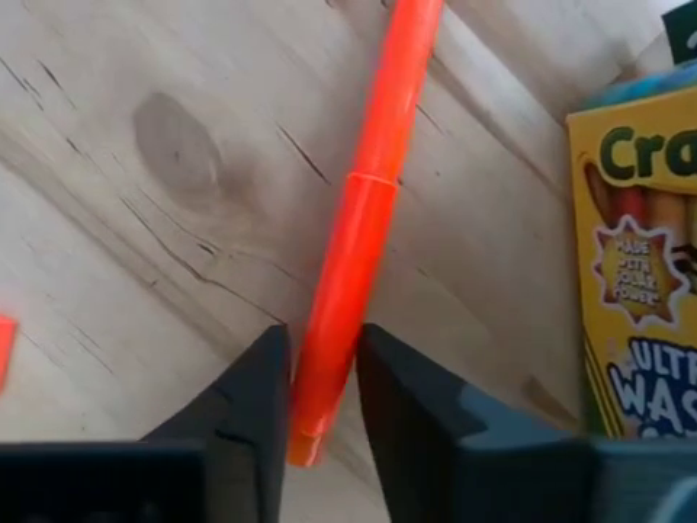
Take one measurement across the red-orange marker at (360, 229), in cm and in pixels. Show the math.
Real size ~ 1.1 cm
Edges: (336, 223), (385, 237)
Size in pixels = sqrt((385 - 336)**2 + (237 - 223)**2) = 51 px
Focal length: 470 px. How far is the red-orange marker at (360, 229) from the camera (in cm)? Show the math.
Depth = focal length * real size / size in pixels = 470 * 1.1 / 51 = 10.1 cm
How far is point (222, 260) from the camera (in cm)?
11.0
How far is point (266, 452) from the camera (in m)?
0.064
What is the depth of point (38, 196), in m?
0.108
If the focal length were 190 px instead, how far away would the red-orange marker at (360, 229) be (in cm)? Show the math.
Depth = focal length * real size / size in pixels = 190 * 1.1 / 51 = 4.1 cm
